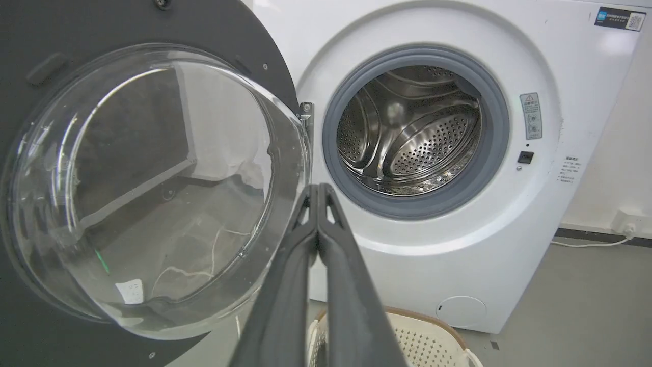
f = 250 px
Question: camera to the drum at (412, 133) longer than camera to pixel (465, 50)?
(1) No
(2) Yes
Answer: (2)

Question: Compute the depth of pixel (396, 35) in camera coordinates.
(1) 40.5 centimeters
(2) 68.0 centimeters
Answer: (1)

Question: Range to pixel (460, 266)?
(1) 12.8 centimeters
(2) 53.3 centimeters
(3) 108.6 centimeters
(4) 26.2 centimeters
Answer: (2)

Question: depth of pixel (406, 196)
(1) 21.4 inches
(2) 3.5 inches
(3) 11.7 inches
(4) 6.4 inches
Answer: (1)

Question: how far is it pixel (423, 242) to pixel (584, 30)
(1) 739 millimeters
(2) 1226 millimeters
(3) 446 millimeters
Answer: (3)

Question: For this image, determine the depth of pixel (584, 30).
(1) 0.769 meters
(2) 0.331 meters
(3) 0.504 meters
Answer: (2)

